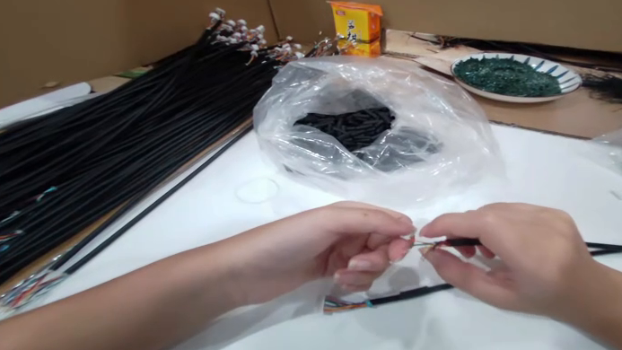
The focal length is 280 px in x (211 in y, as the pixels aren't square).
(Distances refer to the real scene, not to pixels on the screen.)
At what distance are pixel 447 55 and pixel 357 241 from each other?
47.2 centimetres

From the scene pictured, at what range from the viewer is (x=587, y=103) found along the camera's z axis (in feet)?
0.98

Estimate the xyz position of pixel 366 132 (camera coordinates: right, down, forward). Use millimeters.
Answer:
(65, -66, 322)

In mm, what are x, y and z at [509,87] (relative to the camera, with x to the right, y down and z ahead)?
(278, -164, 334)

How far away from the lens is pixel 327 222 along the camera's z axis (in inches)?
6.17

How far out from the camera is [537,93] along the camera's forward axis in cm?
31.6

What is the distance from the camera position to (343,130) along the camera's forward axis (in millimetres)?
323

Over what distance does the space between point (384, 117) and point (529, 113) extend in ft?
0.64

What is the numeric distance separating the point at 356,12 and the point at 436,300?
48.8 centimetres

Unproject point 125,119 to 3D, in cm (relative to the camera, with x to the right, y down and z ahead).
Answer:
(-19.3, -8.2, 35.3)

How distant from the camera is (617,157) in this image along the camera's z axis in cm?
23.4

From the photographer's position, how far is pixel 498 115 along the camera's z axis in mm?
312

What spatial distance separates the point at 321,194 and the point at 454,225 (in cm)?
15.8

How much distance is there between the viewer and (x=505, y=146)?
27.8 centimetres

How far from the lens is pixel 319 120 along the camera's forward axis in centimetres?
34.2

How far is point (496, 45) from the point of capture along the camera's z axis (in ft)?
1.42

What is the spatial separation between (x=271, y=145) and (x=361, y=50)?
1.073ft
